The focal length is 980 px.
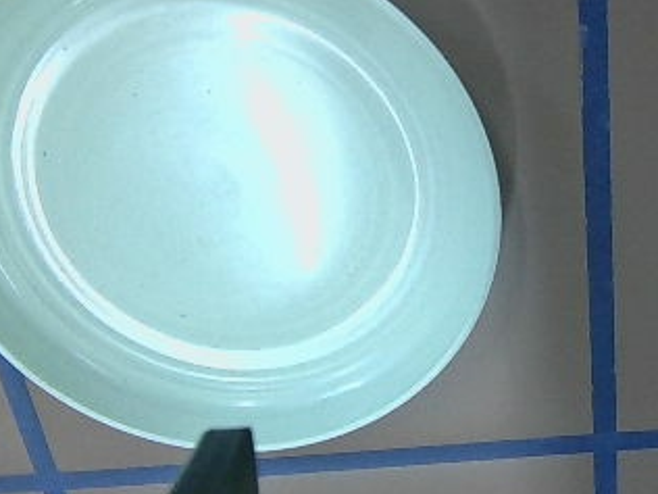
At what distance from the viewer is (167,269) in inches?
14.75

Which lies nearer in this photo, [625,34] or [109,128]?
[625,34]

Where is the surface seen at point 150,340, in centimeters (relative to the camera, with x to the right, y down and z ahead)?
(-6.7, 3.5, 38.8)

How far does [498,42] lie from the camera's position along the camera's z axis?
0.322m

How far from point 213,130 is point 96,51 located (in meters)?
0.045

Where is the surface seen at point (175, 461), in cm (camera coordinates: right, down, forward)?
(-6.3, 9.0, 43.0)

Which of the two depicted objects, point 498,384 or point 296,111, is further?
point 498,384

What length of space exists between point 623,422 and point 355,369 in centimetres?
11.4

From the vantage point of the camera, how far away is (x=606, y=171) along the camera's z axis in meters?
0.339

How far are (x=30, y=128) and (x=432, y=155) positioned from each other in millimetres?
138

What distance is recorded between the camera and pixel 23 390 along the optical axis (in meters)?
0.420

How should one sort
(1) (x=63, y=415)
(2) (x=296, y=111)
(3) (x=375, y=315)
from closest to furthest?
(2) (x=296, y=111), (3) (x=375, y=315), (1) (x=63, y=415)

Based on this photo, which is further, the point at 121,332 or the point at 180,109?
the point at 121,332

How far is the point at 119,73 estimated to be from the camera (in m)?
0.340

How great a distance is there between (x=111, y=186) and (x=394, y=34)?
0.120 m

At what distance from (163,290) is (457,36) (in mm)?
146

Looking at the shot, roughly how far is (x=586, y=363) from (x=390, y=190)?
4.28 inches

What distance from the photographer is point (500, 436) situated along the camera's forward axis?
15.83 inches

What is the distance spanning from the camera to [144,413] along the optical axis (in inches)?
15.31

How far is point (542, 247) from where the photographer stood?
1.172 ft

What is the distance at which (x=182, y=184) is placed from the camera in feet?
1.172

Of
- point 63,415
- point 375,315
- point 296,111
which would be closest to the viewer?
point 296,111

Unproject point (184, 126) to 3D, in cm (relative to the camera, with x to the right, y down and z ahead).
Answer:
(-4.9, -4.2, 34.6)
